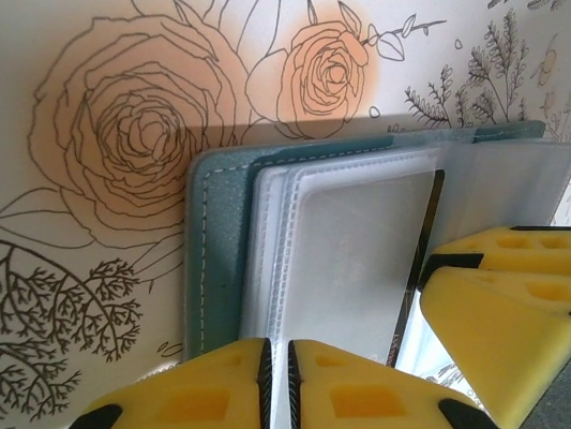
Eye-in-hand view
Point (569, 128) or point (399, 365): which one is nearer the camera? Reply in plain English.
Point (399, 365) is nearer.
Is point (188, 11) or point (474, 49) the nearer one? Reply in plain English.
Point (188, 11), by the look of it.
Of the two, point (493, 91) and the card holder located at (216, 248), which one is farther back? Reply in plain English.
That would be point (493, 91).
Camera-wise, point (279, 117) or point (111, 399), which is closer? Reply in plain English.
Closer: point (111, 399)
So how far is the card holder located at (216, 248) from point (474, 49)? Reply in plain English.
Roughly 101 millimeters in a straight line.
